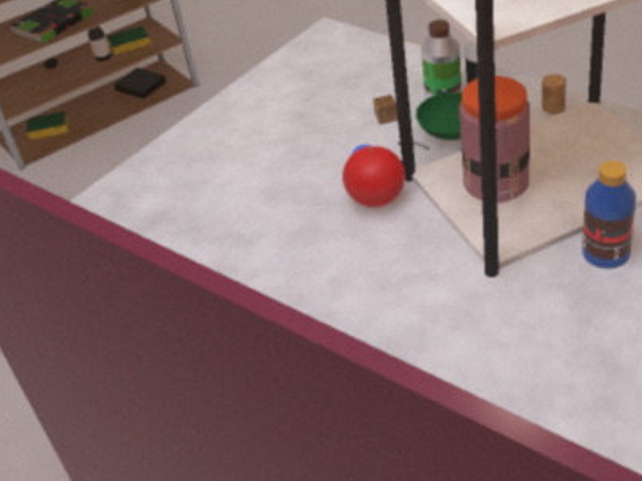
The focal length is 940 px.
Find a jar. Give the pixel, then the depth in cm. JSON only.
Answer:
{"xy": [508, 139], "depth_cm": 109.1}

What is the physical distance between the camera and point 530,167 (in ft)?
3.954

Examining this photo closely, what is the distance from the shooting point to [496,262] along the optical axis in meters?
1.071

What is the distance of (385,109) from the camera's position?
132.1 centimetres

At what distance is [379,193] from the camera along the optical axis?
1.162 m

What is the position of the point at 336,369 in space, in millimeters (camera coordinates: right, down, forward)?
(14, 103, 767)

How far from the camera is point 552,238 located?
3.620ft

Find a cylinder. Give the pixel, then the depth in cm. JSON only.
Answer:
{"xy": [554, 93], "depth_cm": 127.7}

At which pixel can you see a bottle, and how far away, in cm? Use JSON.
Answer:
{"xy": [609, 218], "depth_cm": 101.7}

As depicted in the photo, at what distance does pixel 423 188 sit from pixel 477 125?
14.8cm

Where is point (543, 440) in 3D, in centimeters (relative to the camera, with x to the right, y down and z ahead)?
(15.7, 14.2, 66.1)

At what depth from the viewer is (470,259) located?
1113 mm

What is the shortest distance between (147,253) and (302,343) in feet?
0.595

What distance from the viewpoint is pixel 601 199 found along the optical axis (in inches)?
39.85

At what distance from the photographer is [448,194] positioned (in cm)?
118.9
